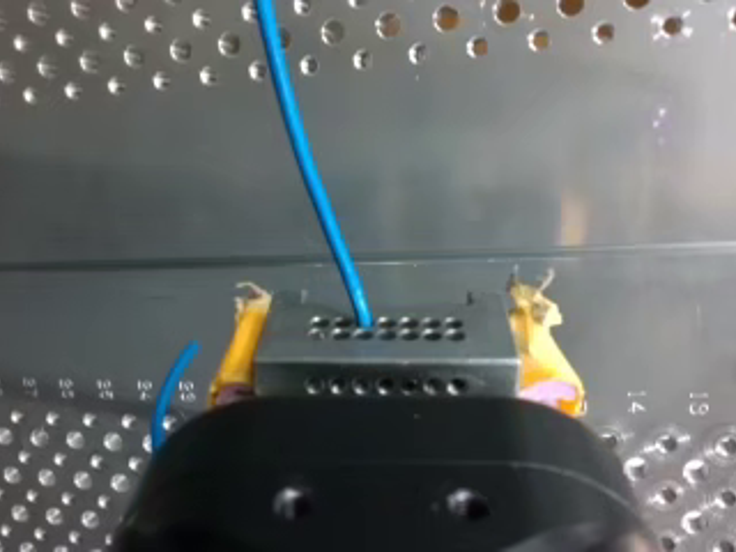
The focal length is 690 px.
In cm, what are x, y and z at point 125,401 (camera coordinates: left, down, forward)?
(10.6, 5.5, 30.4)

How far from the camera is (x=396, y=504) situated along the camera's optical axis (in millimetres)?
71

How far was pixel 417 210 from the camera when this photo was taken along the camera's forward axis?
0.25 m

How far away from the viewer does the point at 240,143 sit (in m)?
0.26

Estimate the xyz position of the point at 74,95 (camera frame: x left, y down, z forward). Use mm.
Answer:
(117, -72, 279)

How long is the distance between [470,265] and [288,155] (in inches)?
3.12

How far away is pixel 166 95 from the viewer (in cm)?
26.6

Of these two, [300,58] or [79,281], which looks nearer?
[300,58]

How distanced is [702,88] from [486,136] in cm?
6.9

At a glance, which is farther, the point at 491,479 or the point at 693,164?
the point at 693,164

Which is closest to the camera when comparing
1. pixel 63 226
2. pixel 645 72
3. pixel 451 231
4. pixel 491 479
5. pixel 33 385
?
pixel 491 479

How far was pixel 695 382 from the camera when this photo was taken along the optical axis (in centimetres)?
23.5

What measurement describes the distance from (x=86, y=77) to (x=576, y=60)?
0.607 ft

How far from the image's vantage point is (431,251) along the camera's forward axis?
251mm

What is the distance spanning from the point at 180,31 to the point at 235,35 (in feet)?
0.07

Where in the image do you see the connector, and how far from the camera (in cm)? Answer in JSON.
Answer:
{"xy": [382, 357], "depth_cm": 10.5}

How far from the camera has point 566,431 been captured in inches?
3.25

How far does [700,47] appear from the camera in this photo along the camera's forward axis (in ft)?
0.70
